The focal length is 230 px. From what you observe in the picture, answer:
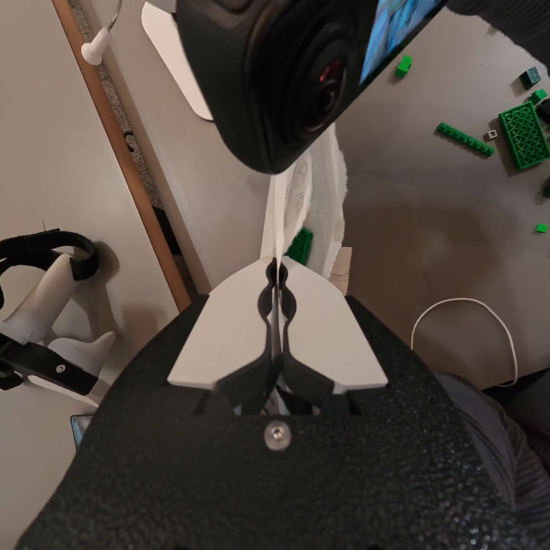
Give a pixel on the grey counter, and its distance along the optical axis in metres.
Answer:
(416,223), 0.262 metres

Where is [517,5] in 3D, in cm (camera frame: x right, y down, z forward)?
(11.1, -12.4, 10.6)

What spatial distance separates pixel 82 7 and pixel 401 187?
0.44m

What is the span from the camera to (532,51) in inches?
5.12

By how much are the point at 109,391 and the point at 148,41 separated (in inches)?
15.59

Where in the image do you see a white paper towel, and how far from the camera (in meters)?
(330, 208), 0.126 meters

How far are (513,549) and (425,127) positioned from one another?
13.04 inches

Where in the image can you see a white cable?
[462,299]

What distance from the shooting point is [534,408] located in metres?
0.24

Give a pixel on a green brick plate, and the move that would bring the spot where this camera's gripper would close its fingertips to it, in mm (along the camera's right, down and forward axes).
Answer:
(299,247), offset (15, -9, 4)

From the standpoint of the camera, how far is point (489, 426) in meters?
0.19

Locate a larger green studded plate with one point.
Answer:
(525, 134)

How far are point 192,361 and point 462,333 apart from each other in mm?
309

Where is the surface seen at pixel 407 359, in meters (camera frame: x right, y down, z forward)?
(0.040, 0.026, 0.070)

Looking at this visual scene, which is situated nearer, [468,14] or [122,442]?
[122,442]

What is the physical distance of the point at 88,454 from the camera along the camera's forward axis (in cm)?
5.0

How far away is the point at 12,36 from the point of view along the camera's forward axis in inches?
9.52

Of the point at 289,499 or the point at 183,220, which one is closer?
the point at 289,499

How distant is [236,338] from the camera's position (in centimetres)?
7.7

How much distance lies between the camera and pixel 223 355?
7.1cm

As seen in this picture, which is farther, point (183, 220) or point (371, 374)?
point (183, 220)

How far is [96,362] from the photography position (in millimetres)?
214

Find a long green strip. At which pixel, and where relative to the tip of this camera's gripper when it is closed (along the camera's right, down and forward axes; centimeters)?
(466,139), offset (20.7, -13.8, 10.7)
